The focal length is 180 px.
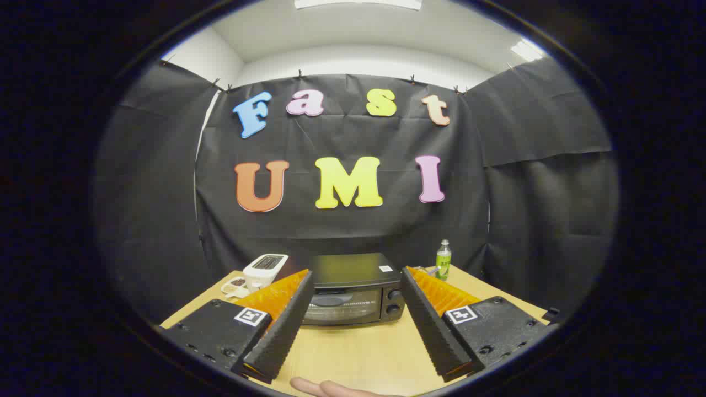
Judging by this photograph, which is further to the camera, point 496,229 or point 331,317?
point 496,229

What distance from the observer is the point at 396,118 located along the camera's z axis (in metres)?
0.99

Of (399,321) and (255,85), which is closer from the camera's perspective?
(399,321)

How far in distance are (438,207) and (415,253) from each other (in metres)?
0.32

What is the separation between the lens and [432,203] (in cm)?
92.0

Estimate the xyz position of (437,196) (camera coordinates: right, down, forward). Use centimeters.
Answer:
(43.6, -3.5, 91.2)

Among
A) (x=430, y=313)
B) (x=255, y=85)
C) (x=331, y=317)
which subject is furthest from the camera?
(x=255, y=85)

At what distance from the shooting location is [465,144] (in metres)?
0.97

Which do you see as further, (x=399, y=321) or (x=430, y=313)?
(x=399, y=321)

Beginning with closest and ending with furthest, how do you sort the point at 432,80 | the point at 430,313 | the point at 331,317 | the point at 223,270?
the point at 430,313
the point at 331,317
the point at 223,270
the point at 432,80

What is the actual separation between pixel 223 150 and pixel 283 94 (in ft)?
1.91

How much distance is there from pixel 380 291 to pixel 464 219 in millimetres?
813

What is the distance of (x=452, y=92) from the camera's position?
104.0 cm

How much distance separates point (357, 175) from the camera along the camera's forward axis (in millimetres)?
926

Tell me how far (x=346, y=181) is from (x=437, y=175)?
509mm

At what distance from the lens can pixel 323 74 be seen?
3.121ft

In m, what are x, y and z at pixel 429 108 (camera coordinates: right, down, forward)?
(0.502, -0.753, 1.008)

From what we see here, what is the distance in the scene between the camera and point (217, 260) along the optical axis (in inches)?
27.83

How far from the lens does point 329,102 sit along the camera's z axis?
3.107 feet

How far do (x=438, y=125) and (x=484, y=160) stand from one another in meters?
0.41

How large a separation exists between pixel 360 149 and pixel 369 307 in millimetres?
866

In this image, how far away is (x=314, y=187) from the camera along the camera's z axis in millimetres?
888

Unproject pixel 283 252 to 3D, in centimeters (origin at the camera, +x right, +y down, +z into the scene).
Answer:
(-37.2, 29.5, 80.1)
